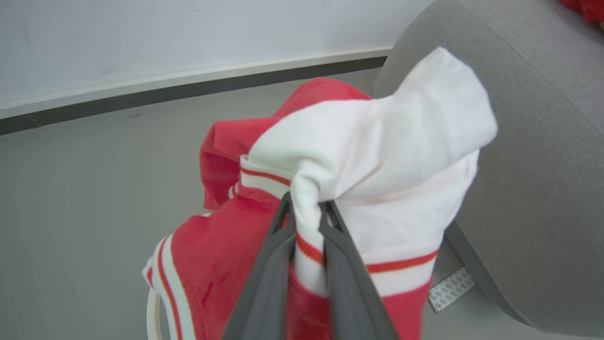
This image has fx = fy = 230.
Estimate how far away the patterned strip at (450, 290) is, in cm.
44.0
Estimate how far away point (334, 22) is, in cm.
57.2
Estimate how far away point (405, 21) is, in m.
0.65
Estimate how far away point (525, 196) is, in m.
0.30
